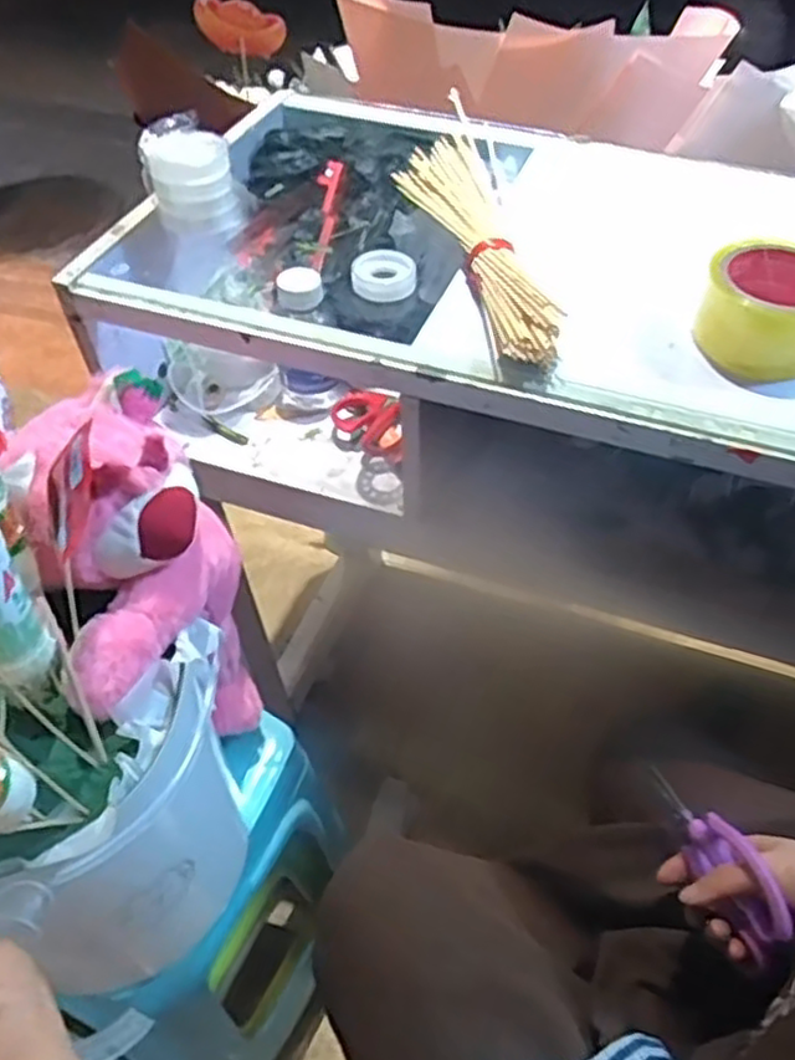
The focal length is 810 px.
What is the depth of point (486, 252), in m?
0.643
